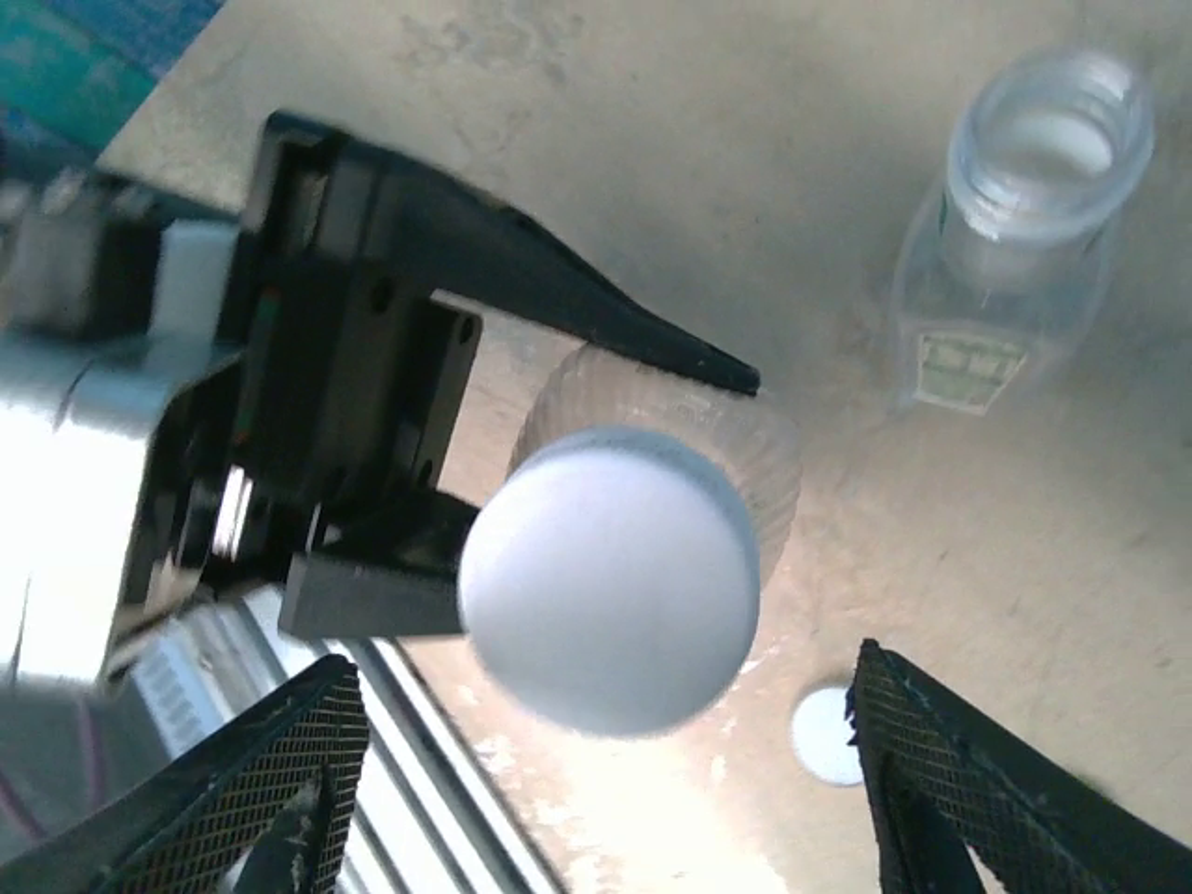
(1) Pulled directly away from the camera, would the bottle @ (1002, 270) lead the way ahead of the white cap @ (609, 578)?
Solution: yes
(2) If something were placed exactly halfway between the bottle @ (1002, 270) and the white cap @ (609, 578), would it appear to the left of the bottle @ (1002, 270)?
Solution: yes
(3) If tape were laid horizontally from the left edge of the picture, which would it reach using less tape, the bottle @ (1002, 270) or the white cap @ (609, 578)?
Solution: the white cap
(4) Suppose someone stood far beyond both objects, looking straight back toward the camera. Which would be farther from them, the bottle @ (1002, 270) or the white cap @ (609, 578)?
Solution: the white cap
